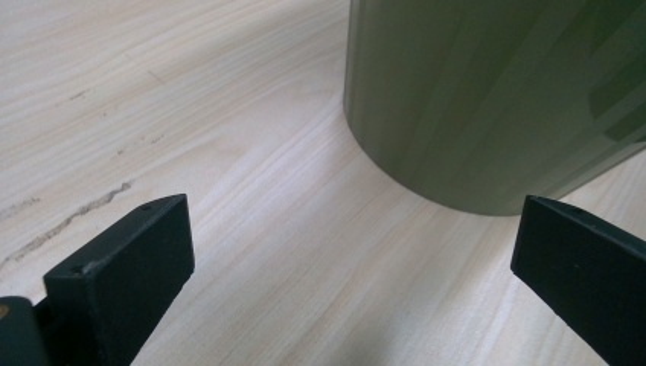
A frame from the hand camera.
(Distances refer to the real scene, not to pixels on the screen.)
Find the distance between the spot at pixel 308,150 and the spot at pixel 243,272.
Going straight from the spot at pixel 308,150 to the spot at pixel 243,272 covers 3.2 inches.

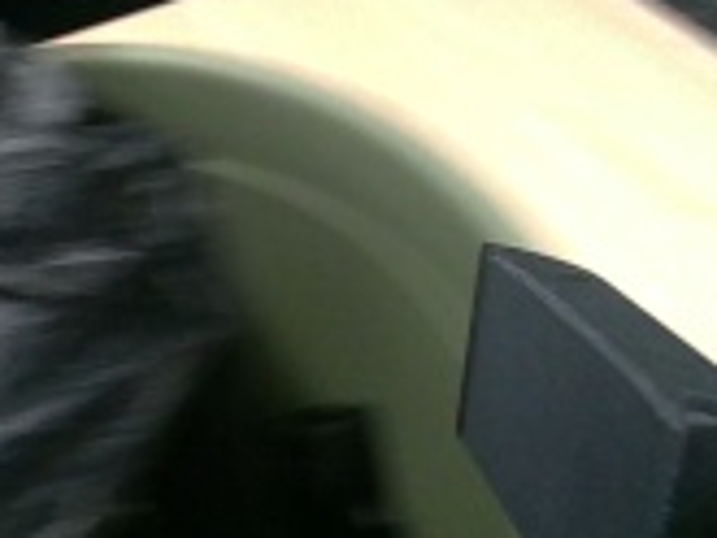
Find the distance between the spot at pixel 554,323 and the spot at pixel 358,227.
Going straight from the spot at pixel 554,323 to the spot at pixel 358,227 covers 5.5 inches.

